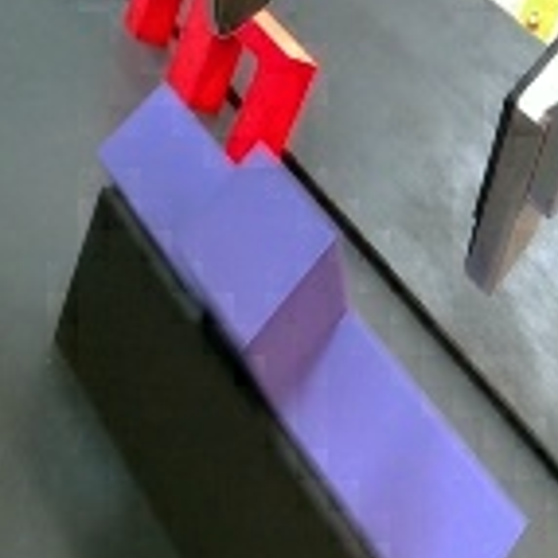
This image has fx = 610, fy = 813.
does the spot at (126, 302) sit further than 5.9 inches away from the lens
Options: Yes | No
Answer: Yes
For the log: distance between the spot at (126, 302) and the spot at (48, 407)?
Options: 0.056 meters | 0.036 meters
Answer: 0.036 meters
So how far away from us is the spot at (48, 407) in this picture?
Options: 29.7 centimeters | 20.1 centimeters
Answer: 20.1 centimeters
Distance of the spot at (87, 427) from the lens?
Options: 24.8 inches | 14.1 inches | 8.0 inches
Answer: 8.0 inches
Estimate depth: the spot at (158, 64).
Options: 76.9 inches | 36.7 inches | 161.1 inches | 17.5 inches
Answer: 17.5 inches
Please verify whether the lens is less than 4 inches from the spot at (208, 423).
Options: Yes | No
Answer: No
